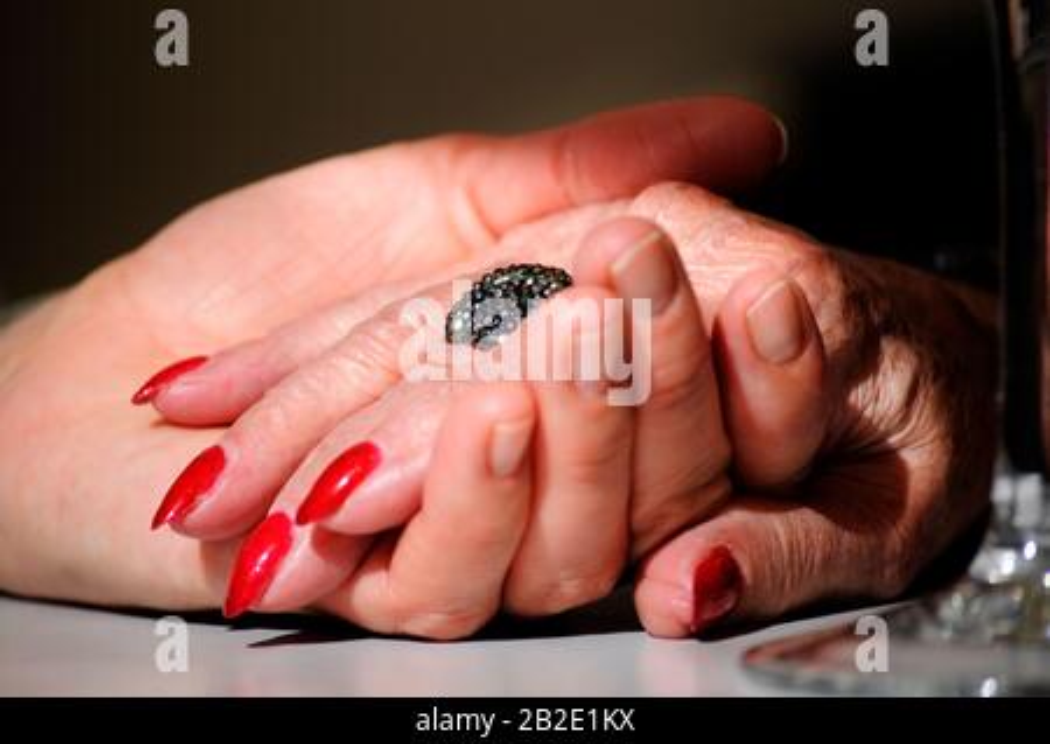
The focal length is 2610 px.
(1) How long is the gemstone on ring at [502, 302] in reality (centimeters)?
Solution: 2.1 centimeters
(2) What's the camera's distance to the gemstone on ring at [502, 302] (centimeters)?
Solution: 40.8 centimeters
